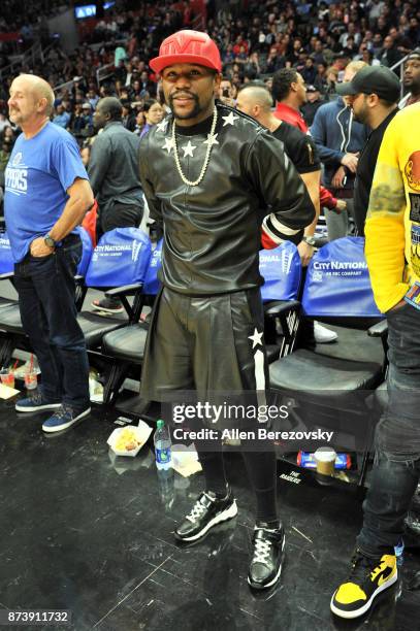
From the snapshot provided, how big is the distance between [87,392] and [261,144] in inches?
72.3

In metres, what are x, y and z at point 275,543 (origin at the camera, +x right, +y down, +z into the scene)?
(0.23, 0.79, 2.08)

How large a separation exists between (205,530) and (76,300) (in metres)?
1.95

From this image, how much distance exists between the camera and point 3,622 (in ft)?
6.20

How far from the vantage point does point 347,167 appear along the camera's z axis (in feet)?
14.8

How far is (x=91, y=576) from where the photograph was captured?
2.07m

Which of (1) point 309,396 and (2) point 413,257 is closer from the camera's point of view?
(2) point 413,257

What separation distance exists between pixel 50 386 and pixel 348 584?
195 centimetres

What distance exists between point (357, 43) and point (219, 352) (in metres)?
11.0

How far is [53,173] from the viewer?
274 cm

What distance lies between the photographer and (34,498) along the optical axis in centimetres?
252

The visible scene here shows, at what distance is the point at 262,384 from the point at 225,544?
682 mm

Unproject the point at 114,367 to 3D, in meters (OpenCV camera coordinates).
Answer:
(-0.52, 0.28, 3.25)

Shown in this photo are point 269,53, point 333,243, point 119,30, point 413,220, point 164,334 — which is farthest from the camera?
point 119,30

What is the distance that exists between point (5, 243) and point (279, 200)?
2912 millimetres

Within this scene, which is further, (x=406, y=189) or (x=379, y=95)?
(x=379, y=95)

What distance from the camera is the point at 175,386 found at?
2.00 m

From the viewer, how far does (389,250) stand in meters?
1.74

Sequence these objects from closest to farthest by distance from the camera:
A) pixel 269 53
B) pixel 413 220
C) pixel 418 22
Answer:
pixel 413 220, pixel 418 22, pixel 269 53

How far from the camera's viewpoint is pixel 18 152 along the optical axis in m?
2.81

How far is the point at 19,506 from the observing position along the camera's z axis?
247 cm

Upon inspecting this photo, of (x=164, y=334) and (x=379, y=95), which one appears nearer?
(x=164, y=334)

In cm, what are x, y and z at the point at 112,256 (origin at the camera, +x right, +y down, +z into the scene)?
(-60, -37, 369)
